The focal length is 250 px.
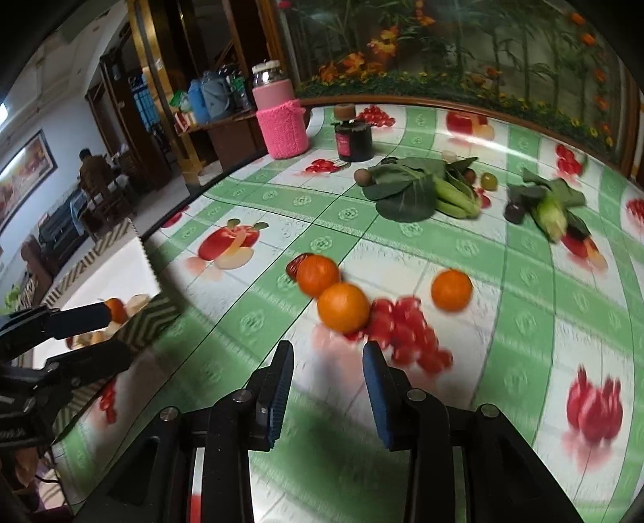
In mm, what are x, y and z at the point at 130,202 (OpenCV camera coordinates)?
(-2614, -1135, 2454)

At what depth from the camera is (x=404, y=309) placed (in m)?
0.174

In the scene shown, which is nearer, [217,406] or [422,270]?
[217,406]

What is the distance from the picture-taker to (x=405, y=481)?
0.335 feet

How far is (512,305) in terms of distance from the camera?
15.6cm

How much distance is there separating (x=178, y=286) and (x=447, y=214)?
0.300 m

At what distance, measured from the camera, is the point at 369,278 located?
198 mm

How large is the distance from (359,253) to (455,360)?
0.122 m

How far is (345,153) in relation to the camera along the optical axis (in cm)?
34.3

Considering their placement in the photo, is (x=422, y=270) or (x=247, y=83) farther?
(x=247, y=83)

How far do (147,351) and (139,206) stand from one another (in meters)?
3.641

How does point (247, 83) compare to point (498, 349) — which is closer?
point (498, 349)

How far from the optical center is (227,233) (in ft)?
0.915

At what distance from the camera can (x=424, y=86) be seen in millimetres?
785

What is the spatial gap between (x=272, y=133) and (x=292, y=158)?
60mm

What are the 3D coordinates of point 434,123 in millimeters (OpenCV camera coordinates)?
(198, -293, 346)

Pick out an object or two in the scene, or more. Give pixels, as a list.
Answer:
- person (91,169)

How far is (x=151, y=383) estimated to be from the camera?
6.39 inches
